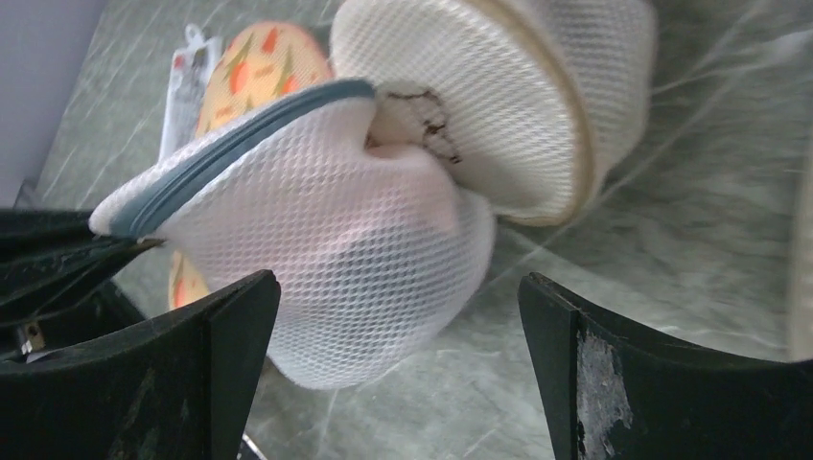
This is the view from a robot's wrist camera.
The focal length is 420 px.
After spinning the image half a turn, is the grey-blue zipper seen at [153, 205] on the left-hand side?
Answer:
no
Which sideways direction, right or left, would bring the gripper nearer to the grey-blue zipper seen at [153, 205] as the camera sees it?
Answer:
left
